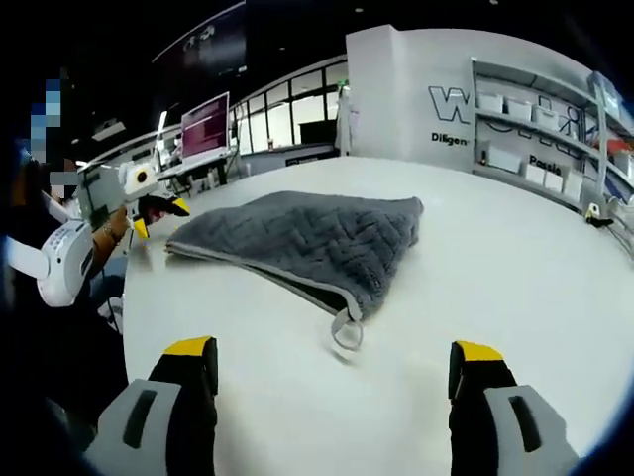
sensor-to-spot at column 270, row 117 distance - 446.8 cm
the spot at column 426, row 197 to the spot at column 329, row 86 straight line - 403.0 cm
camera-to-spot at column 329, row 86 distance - 317.1 cm
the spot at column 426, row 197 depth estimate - 45.6 cm
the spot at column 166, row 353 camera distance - 6.8 cm
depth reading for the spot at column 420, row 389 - 10.8 cm
